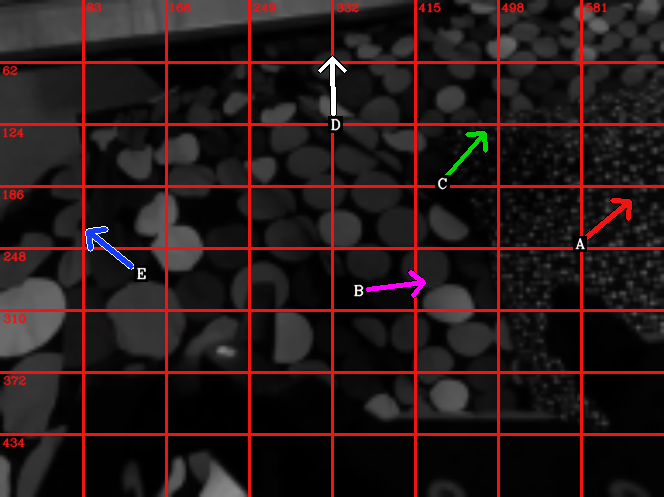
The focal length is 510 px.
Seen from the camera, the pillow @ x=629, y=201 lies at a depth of forty-one centimetres.
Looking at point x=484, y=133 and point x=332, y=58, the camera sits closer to point x=484, y=133.
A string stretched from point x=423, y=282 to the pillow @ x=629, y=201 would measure eighteen centimetres.
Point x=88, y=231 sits fifty-five centimetres from the camera.
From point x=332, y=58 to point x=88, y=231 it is thirty-three centimetres.
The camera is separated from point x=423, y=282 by fifty centimetres.
